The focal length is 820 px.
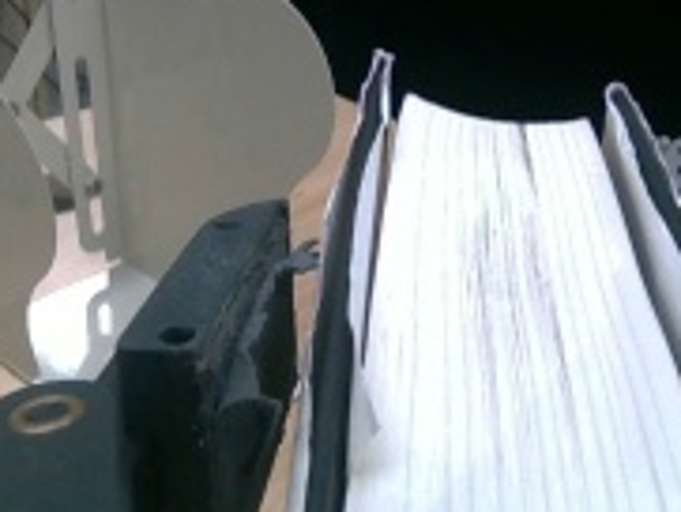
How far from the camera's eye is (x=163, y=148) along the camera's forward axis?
38.2 centimetres

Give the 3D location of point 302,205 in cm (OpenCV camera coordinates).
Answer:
(-2.3, -3.3, 51.9)

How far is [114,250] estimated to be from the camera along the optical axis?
17.15 inches

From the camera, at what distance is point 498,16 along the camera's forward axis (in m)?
1.189

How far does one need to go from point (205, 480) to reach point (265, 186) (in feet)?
0.924

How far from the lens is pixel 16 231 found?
0.984ft

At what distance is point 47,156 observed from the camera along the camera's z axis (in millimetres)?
397

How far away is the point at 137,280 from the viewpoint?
1.412ft

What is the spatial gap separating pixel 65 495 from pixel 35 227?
0.249m

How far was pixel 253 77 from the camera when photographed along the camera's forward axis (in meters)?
0.327

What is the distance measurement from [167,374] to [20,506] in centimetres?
1.6

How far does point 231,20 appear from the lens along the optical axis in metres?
0.322

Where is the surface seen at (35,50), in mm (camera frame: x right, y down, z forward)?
(-131, -89, 359)

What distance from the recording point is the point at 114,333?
1.297 feet

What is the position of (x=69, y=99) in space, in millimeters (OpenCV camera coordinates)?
(-122, -72, 379)
